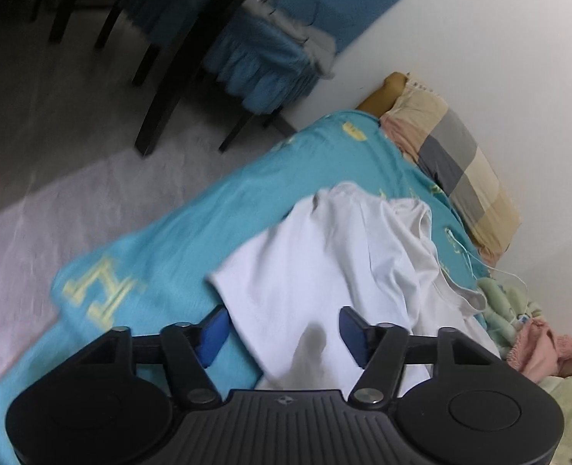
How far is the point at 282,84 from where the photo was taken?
75.1 centimetres

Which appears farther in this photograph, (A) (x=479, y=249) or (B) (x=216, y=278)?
(A) (x=479, y=249)

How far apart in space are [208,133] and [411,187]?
2.213 ft

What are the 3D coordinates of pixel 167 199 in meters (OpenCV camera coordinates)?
(-0.300, -0.086, 0.683)

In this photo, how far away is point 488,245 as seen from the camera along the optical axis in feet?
2.738

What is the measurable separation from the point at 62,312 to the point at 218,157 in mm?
839

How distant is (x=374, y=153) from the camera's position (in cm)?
54.5

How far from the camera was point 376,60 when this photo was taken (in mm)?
945

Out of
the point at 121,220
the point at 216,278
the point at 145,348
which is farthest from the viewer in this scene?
the point at 121,220

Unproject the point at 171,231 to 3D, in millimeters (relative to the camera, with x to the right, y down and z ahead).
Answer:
(-83, -1, 197)

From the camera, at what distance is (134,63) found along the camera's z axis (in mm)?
865

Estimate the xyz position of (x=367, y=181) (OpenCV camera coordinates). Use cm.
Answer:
(13.4, -8.5, 45.4)

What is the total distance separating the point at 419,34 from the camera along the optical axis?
825mm

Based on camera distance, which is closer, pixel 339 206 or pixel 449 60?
pixel 339 206

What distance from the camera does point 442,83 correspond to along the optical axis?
0.880 m

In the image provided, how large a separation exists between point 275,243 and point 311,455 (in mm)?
166

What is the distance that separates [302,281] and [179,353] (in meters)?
0.128

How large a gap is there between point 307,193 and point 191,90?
94.6 cm

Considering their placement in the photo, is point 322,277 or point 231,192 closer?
point 322,277

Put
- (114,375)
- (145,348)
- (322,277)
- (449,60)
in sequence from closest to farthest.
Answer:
(114,375) → (145,348) → (322,277) → (449,60)

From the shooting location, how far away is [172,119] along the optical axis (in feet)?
2.780

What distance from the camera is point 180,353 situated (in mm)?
79

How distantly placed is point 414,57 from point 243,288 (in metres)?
1.136
